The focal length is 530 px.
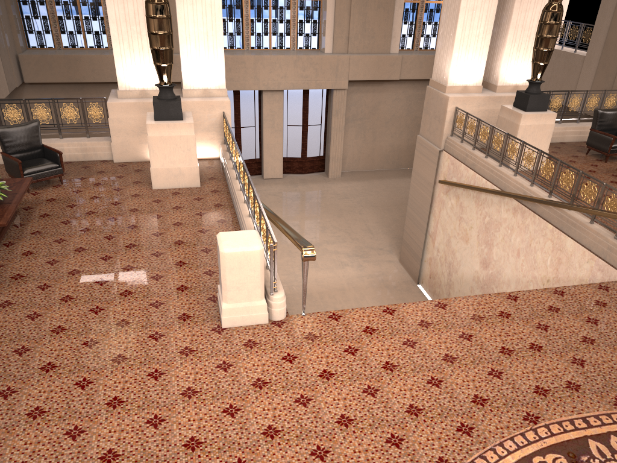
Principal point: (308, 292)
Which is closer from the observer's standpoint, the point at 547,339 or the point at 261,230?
the point at 547,339

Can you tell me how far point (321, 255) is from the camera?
12.6 m

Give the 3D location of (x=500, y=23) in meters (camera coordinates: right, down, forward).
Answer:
(3.52, -4.94, 9.75)

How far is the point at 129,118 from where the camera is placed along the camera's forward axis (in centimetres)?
855

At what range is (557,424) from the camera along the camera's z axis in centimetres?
411

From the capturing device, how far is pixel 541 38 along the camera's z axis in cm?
835

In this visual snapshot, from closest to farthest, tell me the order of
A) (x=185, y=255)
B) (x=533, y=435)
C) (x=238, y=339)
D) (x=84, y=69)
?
1. (x=533, y=435)
2. (x=238, y=339)
3. (x=185, y=255)
4. (x=84, y=69)

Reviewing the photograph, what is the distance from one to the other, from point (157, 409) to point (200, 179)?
5005mm

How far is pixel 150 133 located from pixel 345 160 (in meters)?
10.9

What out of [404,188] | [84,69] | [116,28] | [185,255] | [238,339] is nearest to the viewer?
[238,339]

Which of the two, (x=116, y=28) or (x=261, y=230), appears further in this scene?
(x=116, y=28)

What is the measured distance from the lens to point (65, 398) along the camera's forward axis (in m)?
4.15

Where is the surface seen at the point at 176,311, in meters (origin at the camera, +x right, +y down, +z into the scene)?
(-1.30, 0.19, 5.22)

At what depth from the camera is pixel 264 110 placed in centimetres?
1570

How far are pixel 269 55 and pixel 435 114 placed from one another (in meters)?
6.62

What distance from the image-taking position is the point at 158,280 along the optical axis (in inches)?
225

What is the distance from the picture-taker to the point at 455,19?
9312 mm

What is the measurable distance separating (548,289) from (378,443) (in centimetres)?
310

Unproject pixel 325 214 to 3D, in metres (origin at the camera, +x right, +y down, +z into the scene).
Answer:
(0.48, -2.17, 14.72)

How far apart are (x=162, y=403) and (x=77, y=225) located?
142 inches

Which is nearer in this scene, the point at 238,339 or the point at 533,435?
the point at 533,435

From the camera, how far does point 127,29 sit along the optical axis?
8154mm

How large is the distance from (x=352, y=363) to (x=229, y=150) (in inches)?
197
